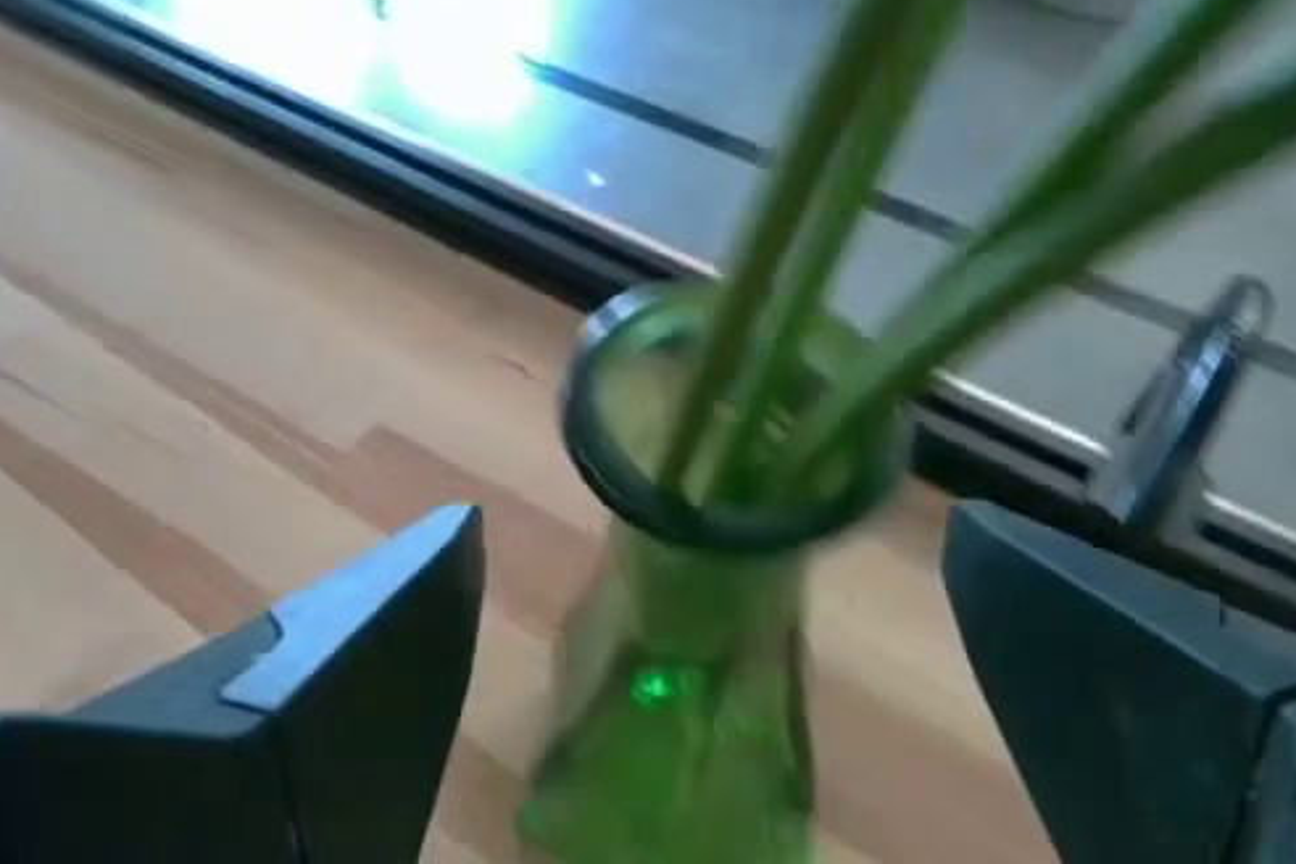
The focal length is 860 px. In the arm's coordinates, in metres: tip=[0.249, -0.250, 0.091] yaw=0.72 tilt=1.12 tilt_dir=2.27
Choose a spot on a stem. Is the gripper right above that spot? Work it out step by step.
Stem: at (994, 280)
Spot straight below the gripper: (729, 535)
Gap right in the image: about 0.021 m
Gap up in the image: about 0.001 m
Image right, in the arm's axes = (cos(yaw), sin(yaw)) = (cos(0.72), sin(0.72)) = (0.752, 0.659)
Image up, in the arm's axes = (-sin(yaw), cos(yaw)) = (-0.659, 0.752)
Move = gap right * image right + gap up * image up = 0.021 * (0.752, 0.659) + 0.001 * (-0.659, 0.752) = (0.015, 0.015) m
New position = tip + move = (0.249, -0.250) + (0.015, 0.015) = (0.264, -0.235) m
Distance to move = sqrt(0.015^2 + 0.015^2) = 0.021 m
Lined up (within 0.02 m)? 0.021 >= 0.02, so no
